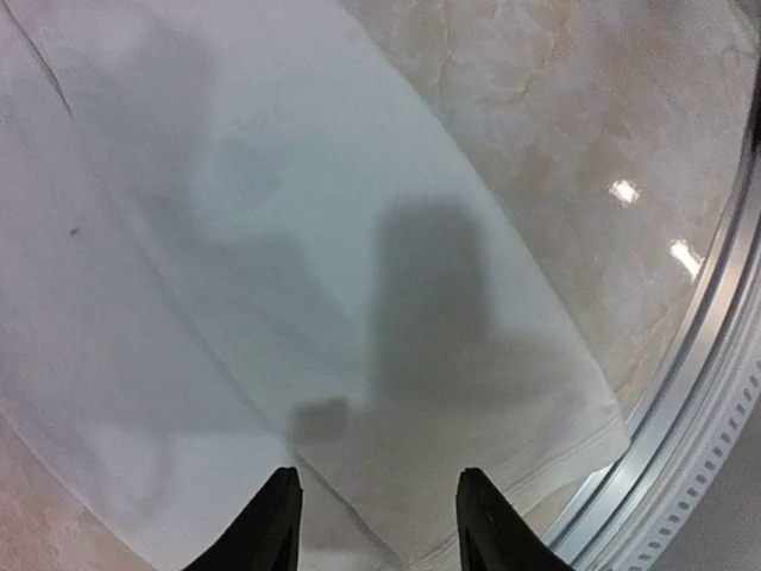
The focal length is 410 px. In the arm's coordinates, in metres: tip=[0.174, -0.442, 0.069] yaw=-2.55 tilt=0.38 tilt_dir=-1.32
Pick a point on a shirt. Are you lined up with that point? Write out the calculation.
Shirt: at (297, 273)
Where the gripper would land: (357, 399)
Offset right in the picture ~ -0.023 m
Offset up in the picture ~ 0.050 m
Picture right, in the arm's axes = (cos(yaw), sin(yaw)) = (cos(-2.55), sin(-2.55)) = (-0.830, -0.558)
Picture up, in the arm's axes = (-sin(yaw), cos(yaw)) = (0.558, -0.830)
Move = offset right * picture right + offset up * picture up = -0.023 * (-0.830, -0.558) + 0.050 * (0.558, -0.830) = (0.047, -0.029) m
Target = tip + move = (0.174, -0.442) + (0.047, -0.029) = (0.221, -0.471) m
Length of the move = sqrt(0.047**2 + (-0.029)**2) = 0.055 m
Lined up (within 0.02 m)? 0.055 >= 0.02, so no
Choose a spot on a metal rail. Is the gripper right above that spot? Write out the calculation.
Metal rail: at (700, 345)
Where the gripper would land: (357, 399)
Offset right in the picture ~ 0.195 m
Offset up in the picture ~ 0.009 m
Picture right, in the arm's axes = (cos(yaw), sin(yaw)) = (cos(-2.55), sin(-2.55)) = (-0.830, -0.558)
Picture up, in the arm's axes = (-sin(yaw), cos(yaw)) = (0.558, -0.830)
Move = offset right * picture right + offset up * picture up = 0.195 * (-0.830, -0.558) + 0.009 * (0.558, -0.830) = (-0.157, -0.116) m
Target = tip + move = (0.174, -0.442) + (-0.157, -0.116) = (0.017, -0.558) m
Length of the move = sqrt((-0.157)**2 + (-0.116)**2) = 0.195 m
Lined up (within 0.02 m)? 0.195 >= 0.02, so no
